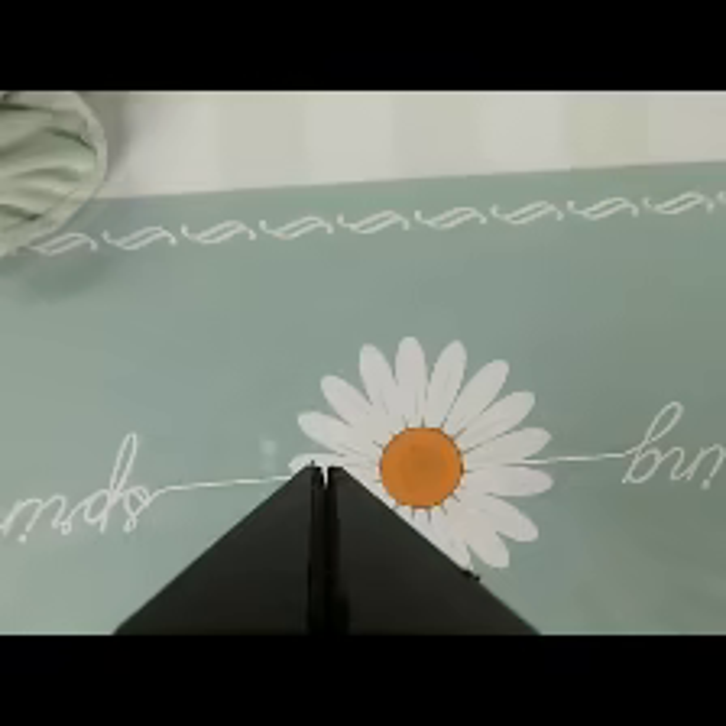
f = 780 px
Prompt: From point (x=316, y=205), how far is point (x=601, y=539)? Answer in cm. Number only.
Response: 20

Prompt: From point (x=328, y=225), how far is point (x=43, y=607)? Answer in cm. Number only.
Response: 22

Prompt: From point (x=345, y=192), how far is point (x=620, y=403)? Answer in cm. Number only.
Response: 16

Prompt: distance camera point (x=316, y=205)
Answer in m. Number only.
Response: 0.35

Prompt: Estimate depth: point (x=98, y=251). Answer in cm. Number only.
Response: 35

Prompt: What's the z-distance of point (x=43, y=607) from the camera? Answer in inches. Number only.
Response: 14

